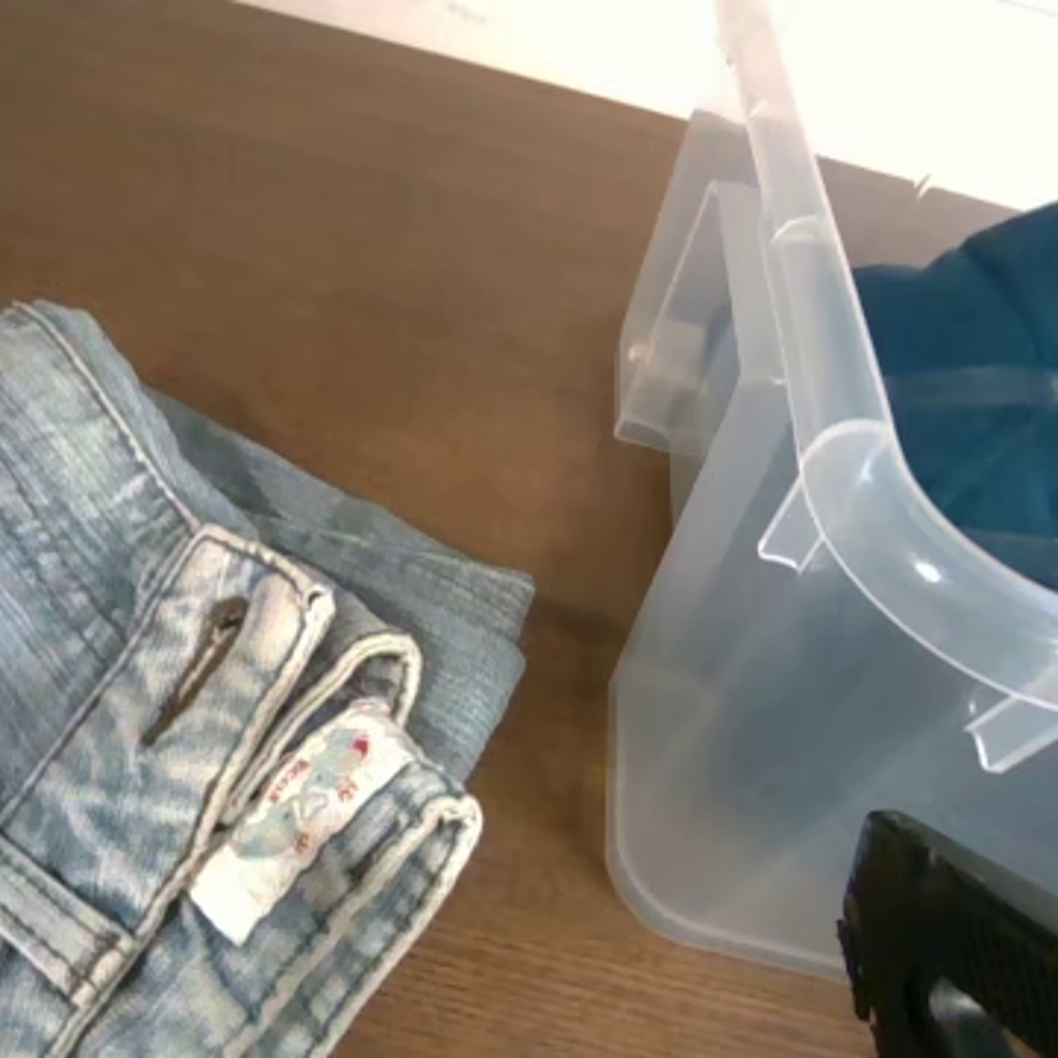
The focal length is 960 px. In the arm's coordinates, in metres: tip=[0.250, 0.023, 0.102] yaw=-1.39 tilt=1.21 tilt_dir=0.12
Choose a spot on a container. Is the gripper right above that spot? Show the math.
Container: pixel (856, 674)
Where the gripper would land: below the picture
Error right in the picture: about 0.076 m
Error up in the picture: about 0.045 m
Picture right, in the arm's axes = (cos(yaw), sin(yaw)) = (cos(-1.39), sin(-1.39)) = (0.180, -0.984)
Picture up, in the arm's axes = (-sin(yaw), cos(yaw)) = (0.984, 0.180)
Move = error right * picture right + error up * picture up = 0.076 * (0.180, -0.984) + 0.045 * (0.984, 0.180) = (0.058, -0.067) m
Target = tip + move = (0.250, 0.023) + (0.058, -0.067) = (0.308, -0.044) m
Distance to move = sqrt(0.058^2 + (-0.067)^2) = 0.089 m
Lined up (within 0.02 m)? 0.089 >= 0.02, so no
